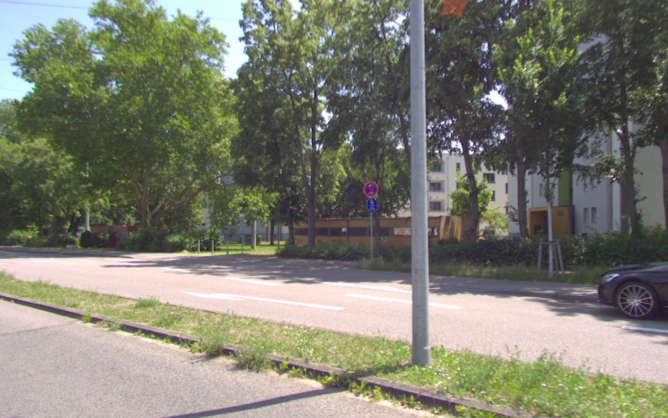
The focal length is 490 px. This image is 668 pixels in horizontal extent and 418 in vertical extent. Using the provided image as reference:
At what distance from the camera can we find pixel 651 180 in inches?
1375

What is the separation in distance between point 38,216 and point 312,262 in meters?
41.8

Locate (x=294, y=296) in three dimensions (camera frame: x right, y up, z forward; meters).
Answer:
(-0.93, -2.02, 11.66)

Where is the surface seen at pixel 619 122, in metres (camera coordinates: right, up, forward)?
(9.94, 2.93, 16.71)

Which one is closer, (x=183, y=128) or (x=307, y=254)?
(x=307, y=254)

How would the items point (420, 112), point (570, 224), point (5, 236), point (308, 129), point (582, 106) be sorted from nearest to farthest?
point (420, 112) → point (582, 106) → point (308, 129) → point (570, 224) → point (5, 236)

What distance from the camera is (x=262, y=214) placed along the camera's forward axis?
39.4 meters

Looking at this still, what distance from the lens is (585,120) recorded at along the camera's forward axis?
14396 millimetres

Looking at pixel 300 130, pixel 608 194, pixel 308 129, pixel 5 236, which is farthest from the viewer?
pixel 5 236

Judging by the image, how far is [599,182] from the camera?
19.2m

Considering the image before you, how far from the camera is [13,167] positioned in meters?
55.7

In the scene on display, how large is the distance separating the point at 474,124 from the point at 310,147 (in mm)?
11911

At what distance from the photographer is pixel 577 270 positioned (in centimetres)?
1400

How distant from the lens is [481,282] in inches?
584

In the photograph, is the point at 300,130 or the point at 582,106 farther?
the point at 300,130

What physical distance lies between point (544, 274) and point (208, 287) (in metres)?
10.2

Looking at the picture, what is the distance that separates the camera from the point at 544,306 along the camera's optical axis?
389 inches

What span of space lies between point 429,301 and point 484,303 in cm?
117

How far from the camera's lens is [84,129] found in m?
36.2

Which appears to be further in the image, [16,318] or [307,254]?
[307,254]

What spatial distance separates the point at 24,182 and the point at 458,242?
44.0 meters

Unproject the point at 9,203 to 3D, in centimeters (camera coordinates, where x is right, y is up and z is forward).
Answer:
(-3492, 56, 5416)

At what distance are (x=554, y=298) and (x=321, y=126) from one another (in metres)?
18.0
